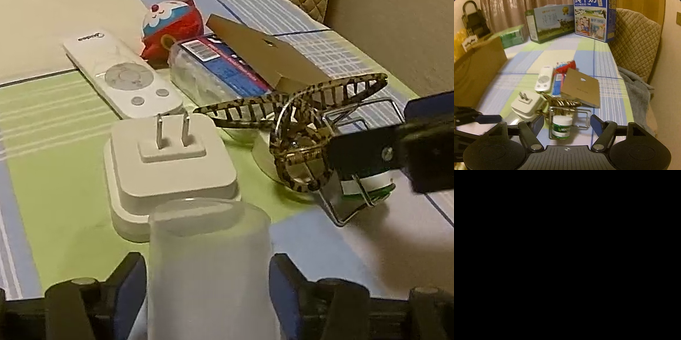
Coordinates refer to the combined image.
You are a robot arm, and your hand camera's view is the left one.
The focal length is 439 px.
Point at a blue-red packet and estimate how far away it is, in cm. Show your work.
Location: (221, 70)
Edges: (193, 99), (235, 55)
Size in pixels = sqrt((235 - 193)^2 + (99 - 55)^2) = 61 px
Real size: about 4.0 cm
Depth = focal length * real size / size in pixels = 439 * 4.0 / 61 = 28.8 cm
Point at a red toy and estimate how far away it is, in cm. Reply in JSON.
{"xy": [171, 26], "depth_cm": 29.4}
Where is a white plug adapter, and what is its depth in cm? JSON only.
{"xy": [171, 164], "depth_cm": 20.5}
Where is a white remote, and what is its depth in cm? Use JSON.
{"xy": [121, 73], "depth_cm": 28.0}
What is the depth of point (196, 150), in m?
0.21
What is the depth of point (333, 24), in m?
1.00
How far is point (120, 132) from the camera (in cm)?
21.5
